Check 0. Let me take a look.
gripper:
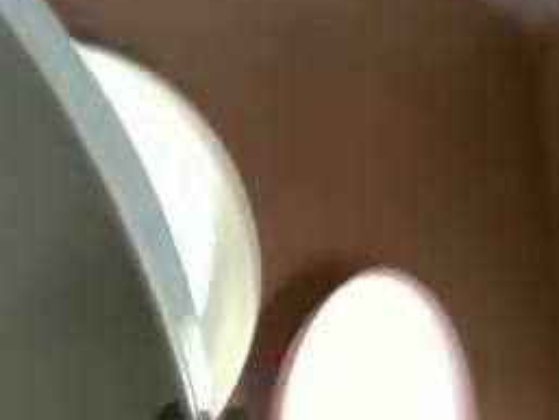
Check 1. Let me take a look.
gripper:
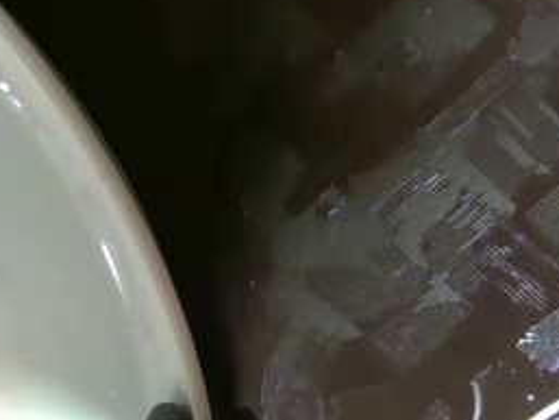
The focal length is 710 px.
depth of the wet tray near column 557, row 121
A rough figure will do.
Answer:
8cm
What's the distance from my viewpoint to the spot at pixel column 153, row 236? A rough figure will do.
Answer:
9cm
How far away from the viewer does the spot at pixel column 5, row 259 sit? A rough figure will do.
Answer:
9cm
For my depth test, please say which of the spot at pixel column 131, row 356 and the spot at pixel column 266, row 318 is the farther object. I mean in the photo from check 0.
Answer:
The spot at pixel column 266, row 318
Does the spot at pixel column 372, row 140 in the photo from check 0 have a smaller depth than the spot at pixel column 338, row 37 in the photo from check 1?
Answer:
No
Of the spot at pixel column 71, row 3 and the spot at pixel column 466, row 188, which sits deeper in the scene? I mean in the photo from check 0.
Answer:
The spot at pixel column 466, row 188
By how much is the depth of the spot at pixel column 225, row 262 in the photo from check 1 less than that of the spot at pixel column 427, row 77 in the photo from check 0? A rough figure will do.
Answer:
54cm
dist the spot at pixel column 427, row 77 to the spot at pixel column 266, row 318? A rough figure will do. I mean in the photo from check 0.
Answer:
31cm
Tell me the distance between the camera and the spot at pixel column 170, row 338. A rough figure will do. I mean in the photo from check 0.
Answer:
10cm
